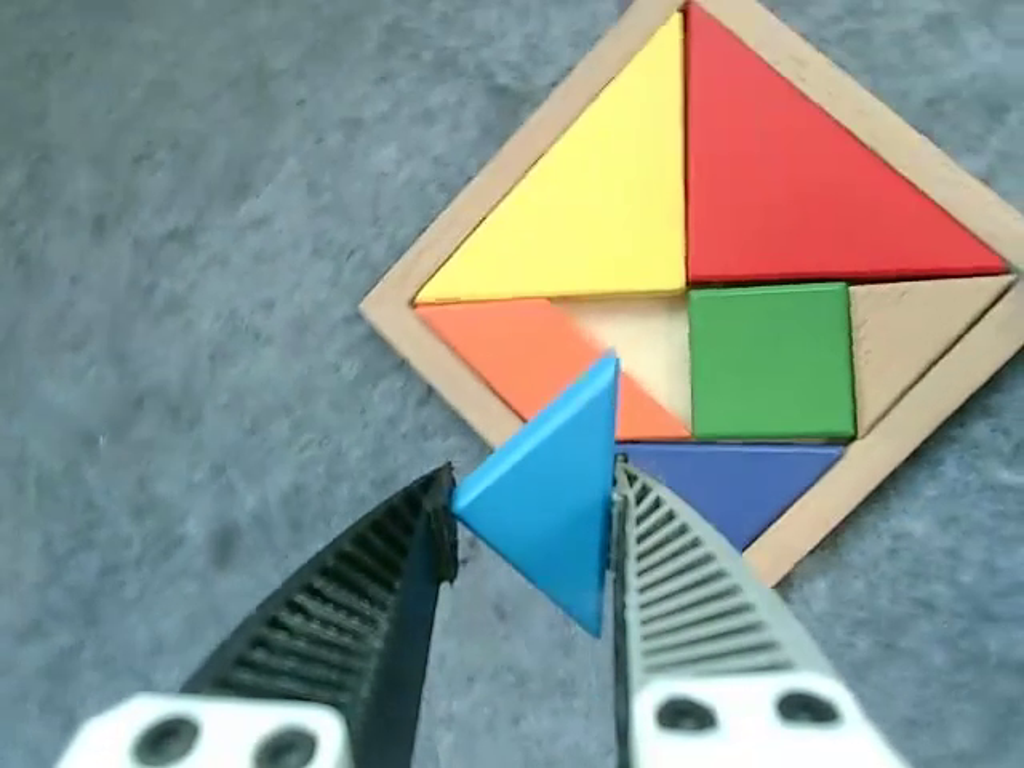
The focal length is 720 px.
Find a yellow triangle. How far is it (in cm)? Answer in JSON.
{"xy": [594, 191], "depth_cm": 17.4}
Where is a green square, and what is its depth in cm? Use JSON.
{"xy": [770, 360], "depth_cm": 16.3}
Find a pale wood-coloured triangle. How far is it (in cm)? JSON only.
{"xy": [920, 328], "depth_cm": 15.7}
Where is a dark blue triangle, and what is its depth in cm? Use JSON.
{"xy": [738, 482], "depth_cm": 16.3}
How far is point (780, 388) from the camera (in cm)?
16.2
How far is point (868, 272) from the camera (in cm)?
16.0
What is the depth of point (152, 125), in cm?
21.2
